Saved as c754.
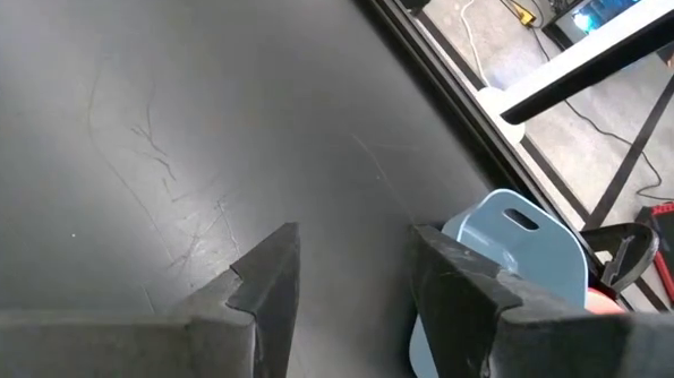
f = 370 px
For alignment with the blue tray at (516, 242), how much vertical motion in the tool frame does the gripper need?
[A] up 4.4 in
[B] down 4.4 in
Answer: [B]
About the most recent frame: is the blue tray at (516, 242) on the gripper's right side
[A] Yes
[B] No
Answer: [A]
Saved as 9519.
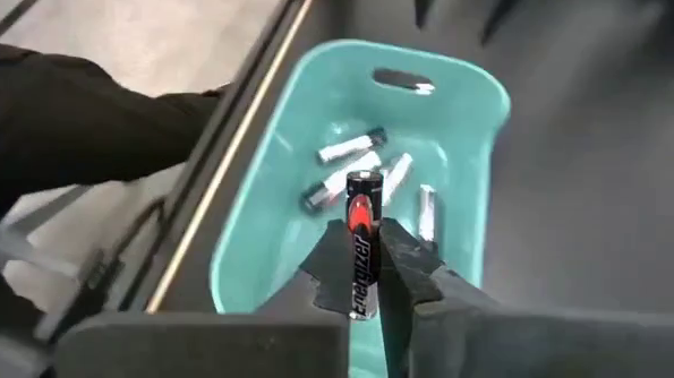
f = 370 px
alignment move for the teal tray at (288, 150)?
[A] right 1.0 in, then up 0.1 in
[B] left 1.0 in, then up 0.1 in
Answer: [B]
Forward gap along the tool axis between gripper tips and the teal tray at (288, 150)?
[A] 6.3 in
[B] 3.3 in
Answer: [B]
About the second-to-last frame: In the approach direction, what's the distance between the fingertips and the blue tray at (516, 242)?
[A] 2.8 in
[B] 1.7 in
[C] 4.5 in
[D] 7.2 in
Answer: [D]
